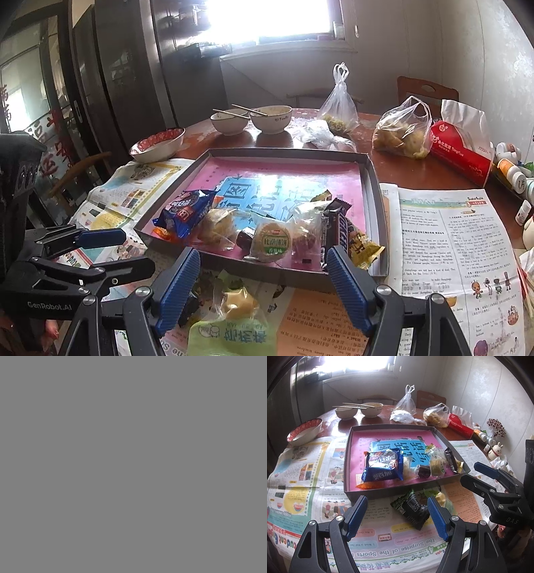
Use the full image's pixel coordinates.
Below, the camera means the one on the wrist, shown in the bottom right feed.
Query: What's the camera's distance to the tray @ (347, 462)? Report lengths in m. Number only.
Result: 0.202
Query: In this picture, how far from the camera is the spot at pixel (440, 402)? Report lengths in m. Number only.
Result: 1.032
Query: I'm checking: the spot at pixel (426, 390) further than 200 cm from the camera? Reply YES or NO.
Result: NO
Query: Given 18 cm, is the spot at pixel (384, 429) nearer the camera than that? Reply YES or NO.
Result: NO
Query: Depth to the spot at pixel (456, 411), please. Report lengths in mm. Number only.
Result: 453
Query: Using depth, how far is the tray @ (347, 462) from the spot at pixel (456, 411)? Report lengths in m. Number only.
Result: 0.606
